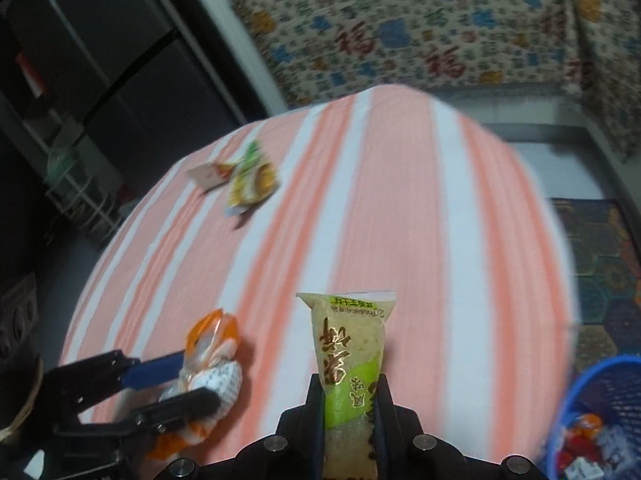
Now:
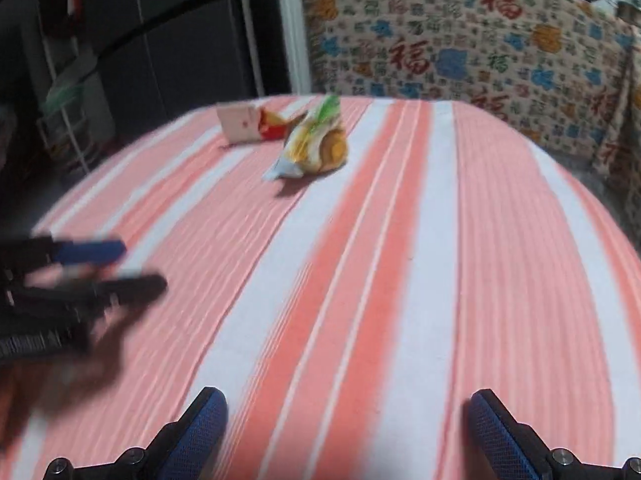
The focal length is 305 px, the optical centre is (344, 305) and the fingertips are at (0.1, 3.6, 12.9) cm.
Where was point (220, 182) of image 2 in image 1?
[202, 225]
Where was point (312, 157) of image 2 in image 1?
[247, 197]
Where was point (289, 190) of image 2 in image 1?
[243, 220]
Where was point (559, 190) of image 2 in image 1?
[448, 149]
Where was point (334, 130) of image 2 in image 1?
[262, 167]
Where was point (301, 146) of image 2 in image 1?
[235, 193]
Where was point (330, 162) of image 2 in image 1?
[265, 192]
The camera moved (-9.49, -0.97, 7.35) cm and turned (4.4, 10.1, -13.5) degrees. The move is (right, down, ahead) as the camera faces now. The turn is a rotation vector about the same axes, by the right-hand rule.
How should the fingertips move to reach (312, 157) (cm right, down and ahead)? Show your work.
Match in image 1: (247, 197)
Lens distortion: noticeable, but triangulation still works here
Corrected for the turn = (247, 197) rotated by (-4.4, -10.1, 13.5) degrees = (215, 190)
Disparity in x = 215 - 312 = -97 px
Pixels from centre = 215 - 344 = -129 px
Depth = (focal length * move right - pixels from centre * move ahead) / disparity = (305 * (-9.49) - (-129) * 7.35) / (-97) = (-2894.45 - (-948.15)) / (-97) = -1946.3 / (-97) = 20.1 cm
Right of the camera ≈ -2.4 cm
Down from the camera ≈ -10.7 cm
From the fingertips = (right, down, depth) - fingertips = (-2.4, -10.7, 20.1) - (0.1, 3.6, 12.9) = (-2.5, -14.3, 7.2) cm
Between the fingers? no
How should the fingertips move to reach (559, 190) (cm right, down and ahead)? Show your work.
Match in image 1: (448, 149)
Lens distortion: too large to triangulate
Depth by eye ≈ 19.3 cm
Right of the camera ≈ 17.8 cm
Down from the camera ≈ -9.5 cm
From the fingertips = (right, down, depth) - fingertips = (17.8, -9.5, 19.3) - (0.1, 3.6, 12.9) = (17.7, -13.1, 6.4) cm
Between the fingers? no
